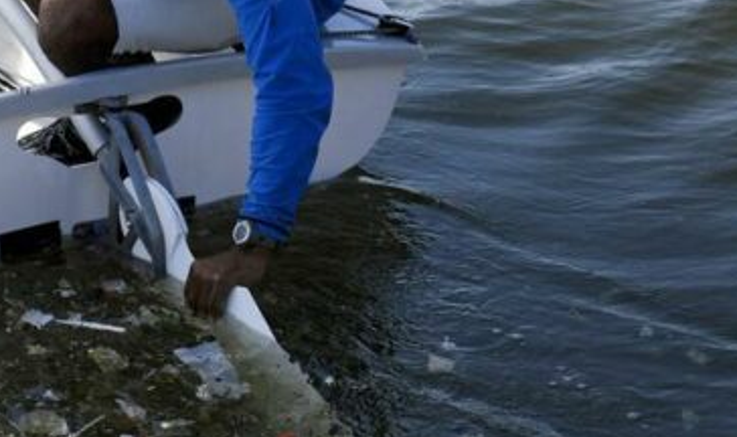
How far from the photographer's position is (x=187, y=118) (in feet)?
15.6

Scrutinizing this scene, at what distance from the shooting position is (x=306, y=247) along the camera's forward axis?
5370mm

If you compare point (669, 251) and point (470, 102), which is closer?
point (669, 251)

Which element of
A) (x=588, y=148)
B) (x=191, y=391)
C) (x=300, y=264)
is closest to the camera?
(x=191, y=391)

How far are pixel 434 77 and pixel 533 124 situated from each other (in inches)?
18.9

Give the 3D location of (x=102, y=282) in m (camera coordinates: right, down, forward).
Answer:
(-0.67, 0.16, 4.87)

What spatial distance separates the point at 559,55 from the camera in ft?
22.8

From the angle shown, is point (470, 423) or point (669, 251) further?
point (669, 251)

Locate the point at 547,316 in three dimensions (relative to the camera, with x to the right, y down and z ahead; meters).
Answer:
(0.47, 0.26, 5.12)

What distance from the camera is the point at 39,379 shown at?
4462 millimetres

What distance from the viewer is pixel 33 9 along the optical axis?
16.3 feet

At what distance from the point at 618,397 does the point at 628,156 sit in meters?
1.58

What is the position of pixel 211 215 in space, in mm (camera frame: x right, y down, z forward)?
(-418, -8, 5181)

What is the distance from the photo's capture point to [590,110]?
6.52 metres

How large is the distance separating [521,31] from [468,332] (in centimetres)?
237

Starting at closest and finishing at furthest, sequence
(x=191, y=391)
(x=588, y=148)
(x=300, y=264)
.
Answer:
(x=191, y=391)
(x=300, y=264)
(x=588, y=148)

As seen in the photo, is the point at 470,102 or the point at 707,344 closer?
the point at 707,344

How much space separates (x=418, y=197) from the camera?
5.78m

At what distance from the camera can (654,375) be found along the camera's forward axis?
4867 millimetres

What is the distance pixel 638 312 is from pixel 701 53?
1976 millimetres

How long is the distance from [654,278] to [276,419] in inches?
56.1

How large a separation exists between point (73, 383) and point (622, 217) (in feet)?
6.41

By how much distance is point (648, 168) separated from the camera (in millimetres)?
6093
